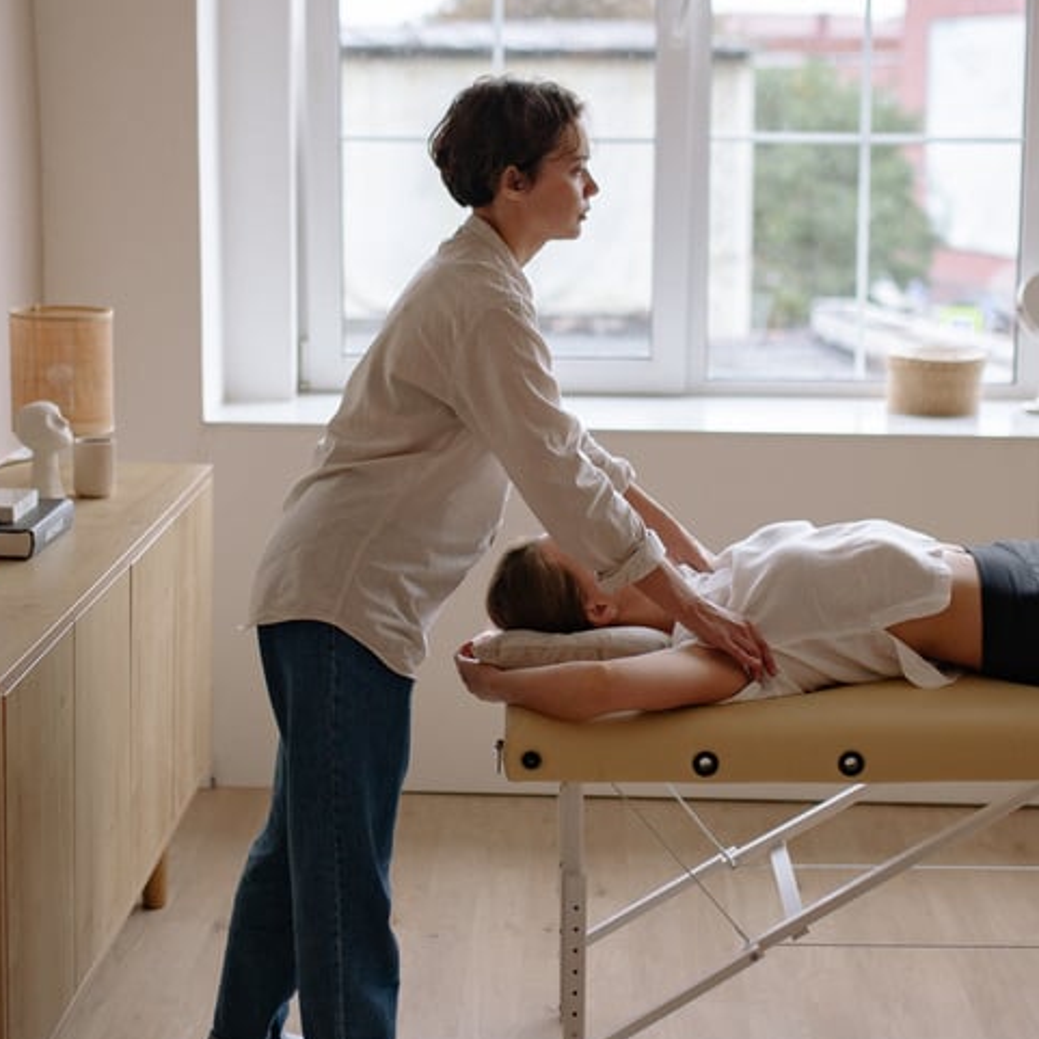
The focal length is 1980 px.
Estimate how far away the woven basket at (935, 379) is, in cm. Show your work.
Edges: (886, 383), (982, 383)
Physical span: about 19.2 cm
Span in pixels = 982 - 886 = 96 px
Depth = focal length * physical span / span in pixels = 1980 * 19.2 / 96 = 396.0 cm
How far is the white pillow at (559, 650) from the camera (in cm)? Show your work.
Edges: (472, 650), (672, 645)
Physical span: about 26.3 cm
Span in pixels = sqrt((672 - 472)^2 + (650 - 645)^2) = 200 px
Depth = focal length * physical span / span in pixels = 1980 * 26.3 / 200 = 260.4 cm
